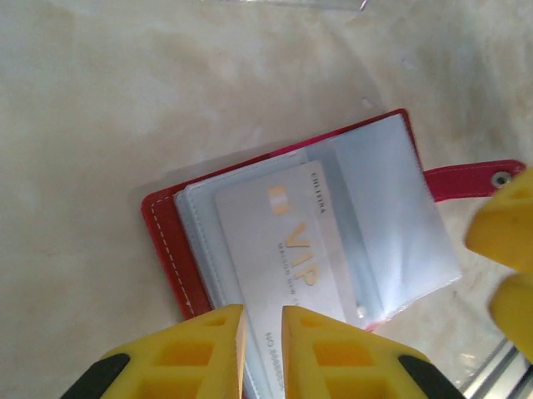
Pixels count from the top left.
fingertip-to-red card holder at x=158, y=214 displacement (cm; count right and up and forward as positive)	[-3.7, +1.7, +3.3]
offset from gripper axis to the white credit card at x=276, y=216 (cm; count right and up as positive)	[+0.5, +1.0]
remaining TCP advance to the white credit card (cm)	4.5
